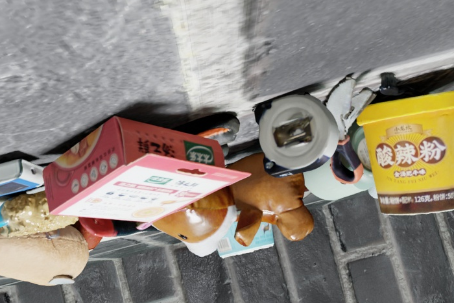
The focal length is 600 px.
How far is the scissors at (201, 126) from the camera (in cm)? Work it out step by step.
Edges: (35, 164), (241, 125)
Physical span parallel to the image plane: about 20.0 cm
Apparent span = sqrt((241 - 35)^2 + (164 - 125)^2) = 210 px
Depth = focal length * physical span / apparent span = 600 * 20.0 / 210 = 57.1 cm
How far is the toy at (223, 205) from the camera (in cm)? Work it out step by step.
Edges: (153, 223), (302, 198)
Physical span parallel to the image plane: about 17.3 cm
Apparent span = sqrt((302 - 153)^2 + (223 - 198)^2) = 151 px
Depth = focal length * physical span / apparent span = 600 * 17.3 / 151 = 68.7 cm
